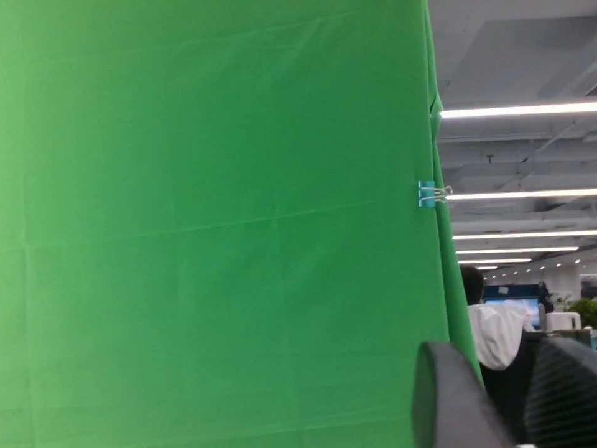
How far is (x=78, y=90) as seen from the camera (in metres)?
0.772

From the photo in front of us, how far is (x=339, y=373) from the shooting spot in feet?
2.215

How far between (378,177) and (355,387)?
0.265 metres

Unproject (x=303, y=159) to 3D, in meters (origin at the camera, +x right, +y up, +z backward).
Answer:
(0.006, 0.084, -0.738)

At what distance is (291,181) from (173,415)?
32.3cm

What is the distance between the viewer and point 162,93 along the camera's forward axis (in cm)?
76.7

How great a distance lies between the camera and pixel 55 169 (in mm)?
744

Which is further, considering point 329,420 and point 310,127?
point 310,127

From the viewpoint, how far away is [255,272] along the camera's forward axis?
0.703m

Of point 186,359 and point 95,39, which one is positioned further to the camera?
point 95,39

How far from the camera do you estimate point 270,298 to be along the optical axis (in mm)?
696

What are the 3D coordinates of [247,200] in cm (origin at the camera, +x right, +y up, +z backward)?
(-6.5, 3.0, -72.6)

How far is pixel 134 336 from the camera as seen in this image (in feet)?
2.263

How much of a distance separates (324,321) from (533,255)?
612.3 cm

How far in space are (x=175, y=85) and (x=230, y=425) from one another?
0.448 meters

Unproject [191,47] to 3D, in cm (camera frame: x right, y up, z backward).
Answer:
(-14.7, 24.3, -78.3)

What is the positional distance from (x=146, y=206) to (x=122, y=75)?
192 millimetres

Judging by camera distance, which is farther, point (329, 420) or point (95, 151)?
point (95, 151)

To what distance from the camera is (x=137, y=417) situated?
26.42 inches

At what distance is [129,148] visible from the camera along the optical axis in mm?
748

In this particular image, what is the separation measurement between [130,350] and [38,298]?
13.5cm
